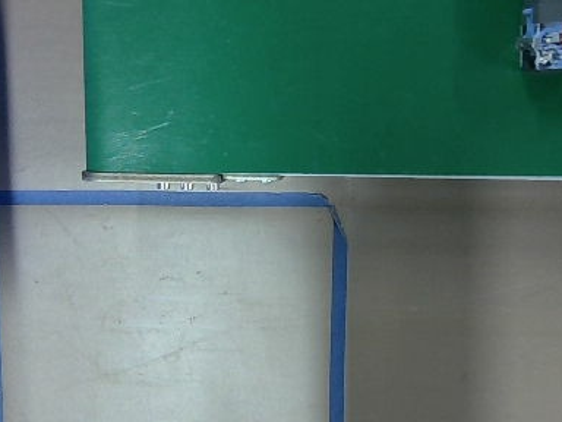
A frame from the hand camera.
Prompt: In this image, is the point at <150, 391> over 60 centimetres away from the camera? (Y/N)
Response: N.

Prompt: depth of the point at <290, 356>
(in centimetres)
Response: 47.0

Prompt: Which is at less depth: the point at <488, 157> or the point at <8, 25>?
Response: point at <488, 157>

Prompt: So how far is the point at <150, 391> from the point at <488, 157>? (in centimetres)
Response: 27.9

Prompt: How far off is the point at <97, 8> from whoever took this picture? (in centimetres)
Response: 37.6

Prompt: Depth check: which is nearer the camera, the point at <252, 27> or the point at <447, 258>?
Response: point at <252, 27>

